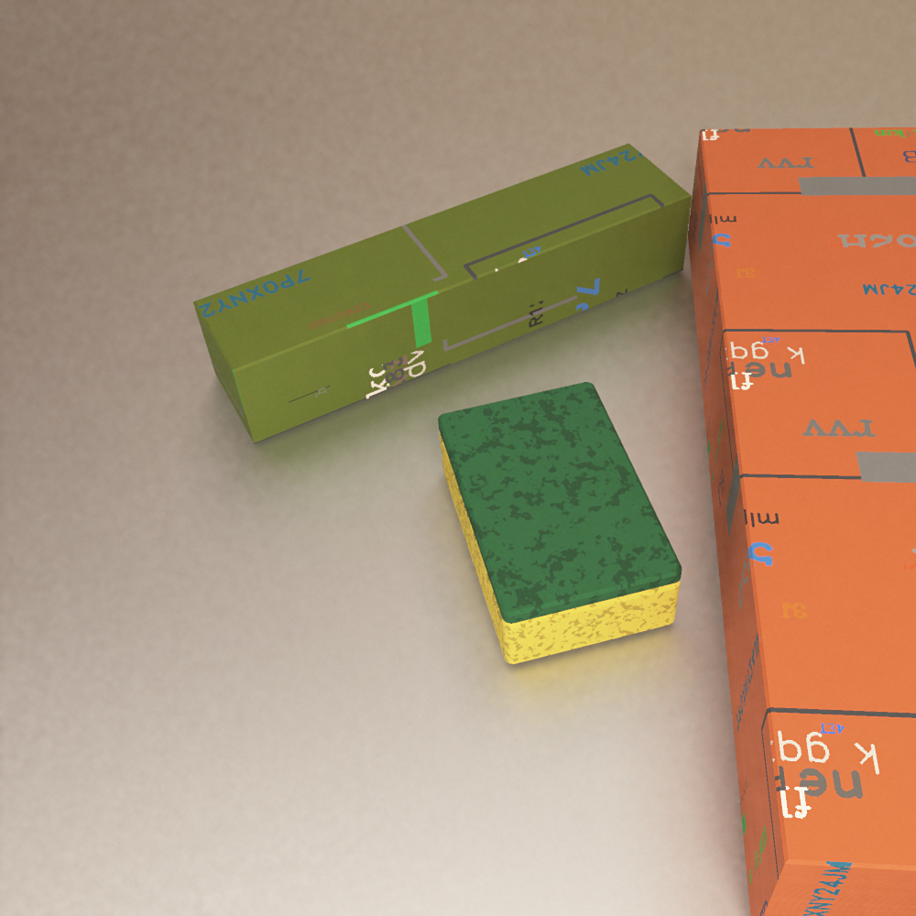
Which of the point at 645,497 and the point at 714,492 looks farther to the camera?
the point at 714,492

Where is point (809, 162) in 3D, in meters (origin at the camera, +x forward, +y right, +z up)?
(0.432, 0.137, 0.115)

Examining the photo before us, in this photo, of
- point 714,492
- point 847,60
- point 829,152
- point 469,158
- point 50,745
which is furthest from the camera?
point 847,60

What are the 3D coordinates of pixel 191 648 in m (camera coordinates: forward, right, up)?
(0.365, -0.088, -0.063)

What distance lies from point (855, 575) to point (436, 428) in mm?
174

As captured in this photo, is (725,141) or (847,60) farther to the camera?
(847,60)

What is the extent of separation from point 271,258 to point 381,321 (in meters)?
0.111

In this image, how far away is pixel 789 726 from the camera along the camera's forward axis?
0.903 ft

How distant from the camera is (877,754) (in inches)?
10.59

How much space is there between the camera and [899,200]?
16.26 inches

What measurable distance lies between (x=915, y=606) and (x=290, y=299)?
244mm

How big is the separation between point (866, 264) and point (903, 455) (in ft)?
0.296

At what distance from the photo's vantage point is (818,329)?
1.212 feet

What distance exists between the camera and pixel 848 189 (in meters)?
0.419

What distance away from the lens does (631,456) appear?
0.409 metres

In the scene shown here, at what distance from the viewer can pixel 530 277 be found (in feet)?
1.428

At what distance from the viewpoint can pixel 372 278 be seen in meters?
0.425

